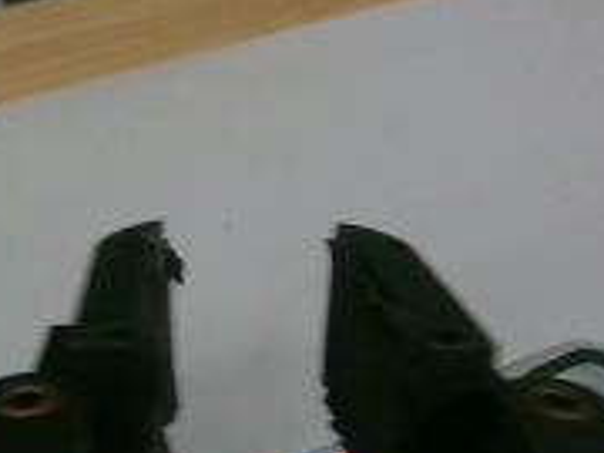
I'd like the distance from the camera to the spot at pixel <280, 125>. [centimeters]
roughly 26.2 centimeters
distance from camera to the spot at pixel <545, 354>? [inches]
roughly 8.3 inches
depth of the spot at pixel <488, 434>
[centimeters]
roughly 7.4 centimeters
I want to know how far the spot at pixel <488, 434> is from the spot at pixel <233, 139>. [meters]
roughly 0.192 meters
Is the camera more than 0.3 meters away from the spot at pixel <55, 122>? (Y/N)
N
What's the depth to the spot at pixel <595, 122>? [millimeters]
roughly 285 millimeters
